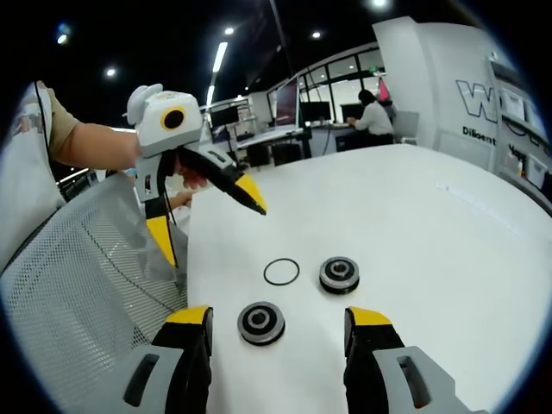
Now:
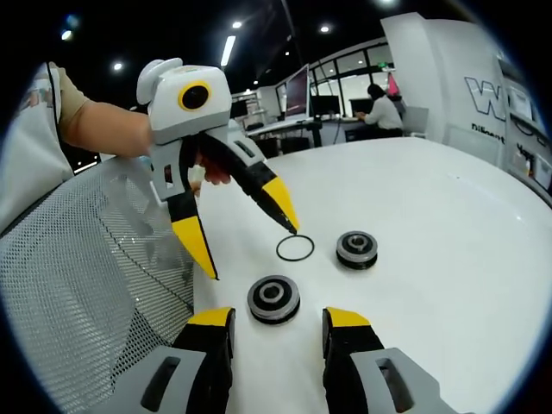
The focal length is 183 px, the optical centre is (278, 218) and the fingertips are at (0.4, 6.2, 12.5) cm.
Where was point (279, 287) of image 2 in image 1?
[265, 314]
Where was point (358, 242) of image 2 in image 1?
[340, 269]
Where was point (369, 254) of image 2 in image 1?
[351, 280]
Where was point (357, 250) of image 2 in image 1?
[339, 277]
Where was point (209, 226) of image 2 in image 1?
[195, 236]
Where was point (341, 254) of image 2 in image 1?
[324, 282]
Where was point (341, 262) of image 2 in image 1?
[324, 288]
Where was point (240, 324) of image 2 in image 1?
[231, 345]
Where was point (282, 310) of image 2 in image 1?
[268, 334]
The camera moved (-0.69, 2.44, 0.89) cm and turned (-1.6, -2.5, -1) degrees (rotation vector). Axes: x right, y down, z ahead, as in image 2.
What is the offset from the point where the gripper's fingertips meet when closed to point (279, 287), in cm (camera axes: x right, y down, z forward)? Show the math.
In image 1: (265, 314)
Lens distortion: too large to triangulate
Depth by eye: about 13.9 cm
Right of the camera: about 0.1 cm
Down from the camera: about 5.5 cm
From the fingertips = (right, down, depth) - fingertips = (0.1, 5.5, 13.9) - (0.4, 6.2, 12.5) = (-0.3, -0.7, 1.4) cm
Would the fingertips close on that exact spot? maybe
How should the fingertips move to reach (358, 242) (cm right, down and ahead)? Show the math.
In image 1: (340, 269)
Lens distortion: too large to triangulate
Depth by eye: about 17.1 cm
Right of the camera: about 8.1 cm
Down from the camera: about 2.5 cm
From the fingertips = (right, down, depth) - fingertips = (8.1, 2.5, 17.1) - (0.4, 6.2, 12.5) = (7.7, -3.7, 4.6) cm
Would the fingertips close on that exact spot? no
